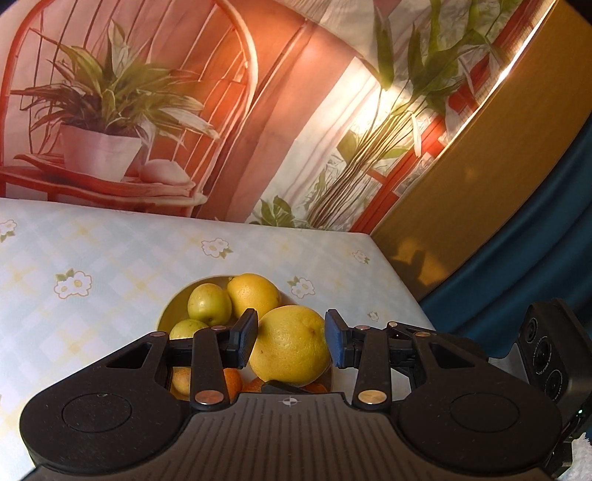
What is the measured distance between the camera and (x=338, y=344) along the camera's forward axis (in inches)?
4.21

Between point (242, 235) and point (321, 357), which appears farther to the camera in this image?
point (242, 235)

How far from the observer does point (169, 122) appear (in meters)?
0.343

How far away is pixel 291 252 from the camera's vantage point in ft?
1.472

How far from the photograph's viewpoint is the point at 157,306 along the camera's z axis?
26.6 centimetres

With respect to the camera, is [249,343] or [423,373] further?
[249,343]

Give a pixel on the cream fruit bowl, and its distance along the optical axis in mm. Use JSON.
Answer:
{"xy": [173, 307], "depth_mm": 250}

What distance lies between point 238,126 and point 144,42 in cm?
20.2

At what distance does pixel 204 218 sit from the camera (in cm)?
52.1

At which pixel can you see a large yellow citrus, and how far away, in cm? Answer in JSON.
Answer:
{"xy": [291, 346], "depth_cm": 14.4}

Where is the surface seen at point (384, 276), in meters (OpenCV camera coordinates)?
(0.195, 0.056, 0.549)

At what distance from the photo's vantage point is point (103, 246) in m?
0.274

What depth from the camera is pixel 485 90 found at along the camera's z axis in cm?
45.9

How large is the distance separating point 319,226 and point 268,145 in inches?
10.88

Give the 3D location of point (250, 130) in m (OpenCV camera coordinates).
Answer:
(-0.064, -0.191, 0.415)

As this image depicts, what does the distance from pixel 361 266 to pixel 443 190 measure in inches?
14.29

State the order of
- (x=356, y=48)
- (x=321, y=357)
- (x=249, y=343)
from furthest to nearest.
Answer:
(x=356, y=48) > (x=321, y=357) > (x=249, y=343)

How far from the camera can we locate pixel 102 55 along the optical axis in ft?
0.731

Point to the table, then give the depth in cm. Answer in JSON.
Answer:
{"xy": [110, 266], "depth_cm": 26.3}

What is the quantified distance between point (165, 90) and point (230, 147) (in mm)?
149
